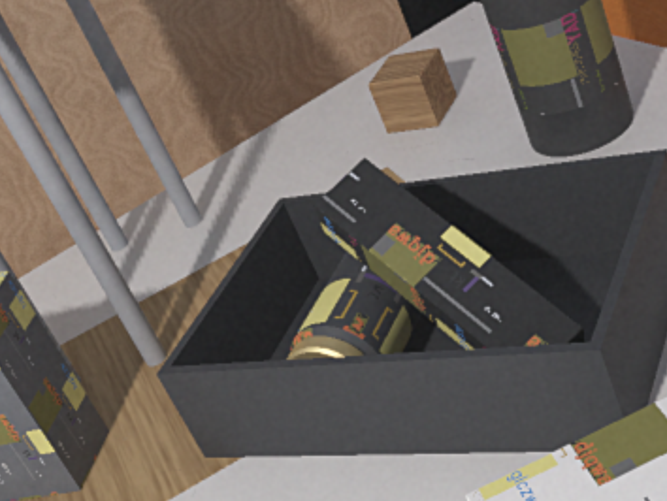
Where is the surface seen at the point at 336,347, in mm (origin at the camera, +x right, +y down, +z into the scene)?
(2, 61, 808)

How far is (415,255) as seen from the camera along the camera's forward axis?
806 mm

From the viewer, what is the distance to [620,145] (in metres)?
1.007

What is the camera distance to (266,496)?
816 millimetres

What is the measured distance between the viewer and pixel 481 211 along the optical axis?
908 millimetres

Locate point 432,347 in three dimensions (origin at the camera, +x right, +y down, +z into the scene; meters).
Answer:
(0.067, 0.066, 0.874)

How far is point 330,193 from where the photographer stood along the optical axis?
0.839m

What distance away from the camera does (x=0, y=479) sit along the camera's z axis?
35.67 inches

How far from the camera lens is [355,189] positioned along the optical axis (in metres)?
0.837

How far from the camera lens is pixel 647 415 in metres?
0.594

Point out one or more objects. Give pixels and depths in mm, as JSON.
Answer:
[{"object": "box", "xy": [438, 266], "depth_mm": 799}, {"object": "block", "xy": [413, 91], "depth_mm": 1142}]
